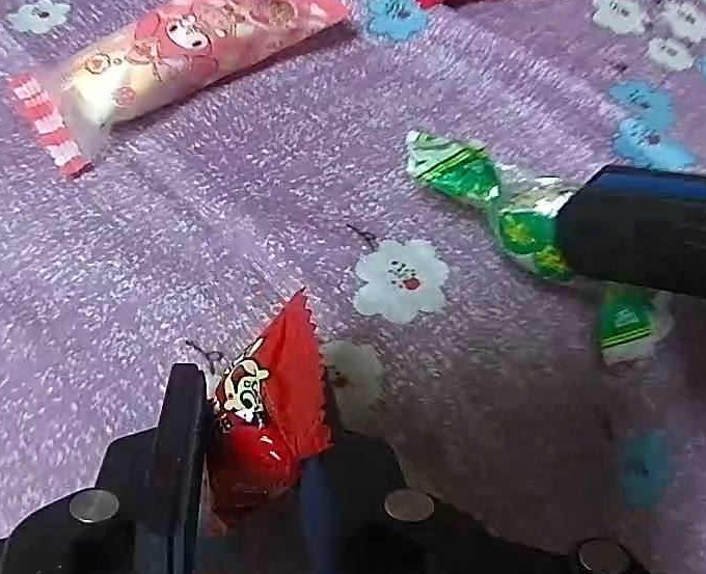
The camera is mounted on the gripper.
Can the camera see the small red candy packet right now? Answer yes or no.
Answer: yes
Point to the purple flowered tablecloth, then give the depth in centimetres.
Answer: (x=45, y=285), 14.6 centimeters
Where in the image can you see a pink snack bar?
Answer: (x=183, y=51)
